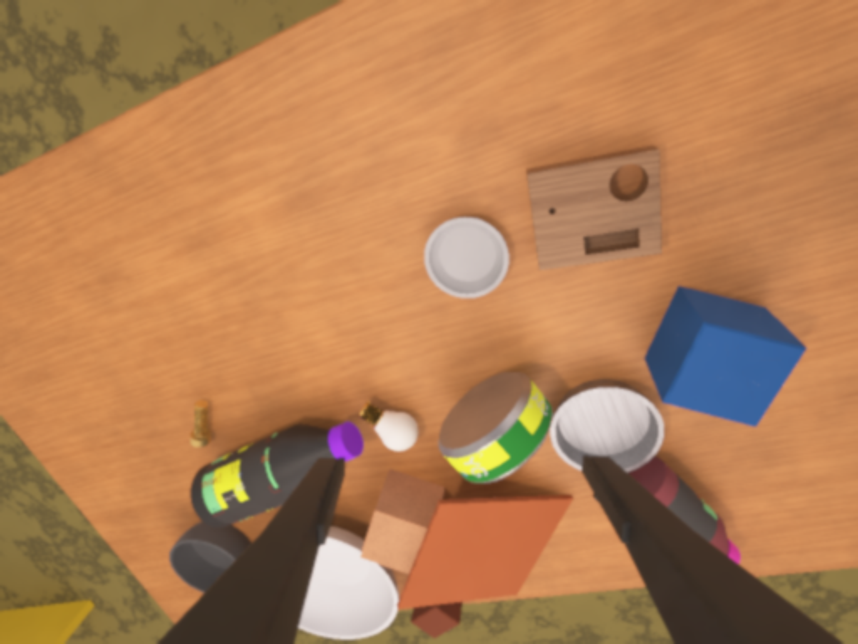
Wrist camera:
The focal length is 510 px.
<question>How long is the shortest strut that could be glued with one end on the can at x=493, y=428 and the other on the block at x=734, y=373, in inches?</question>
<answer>2.8</answer>
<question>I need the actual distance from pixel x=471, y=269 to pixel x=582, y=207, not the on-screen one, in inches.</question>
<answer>3.5</answer>
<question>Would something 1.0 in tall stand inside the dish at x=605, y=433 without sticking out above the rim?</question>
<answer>no</answer>
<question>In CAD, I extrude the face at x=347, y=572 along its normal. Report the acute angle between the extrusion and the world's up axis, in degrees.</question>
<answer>0</answer>
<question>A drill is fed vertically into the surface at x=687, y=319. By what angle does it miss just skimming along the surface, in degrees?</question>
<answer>0</answer>
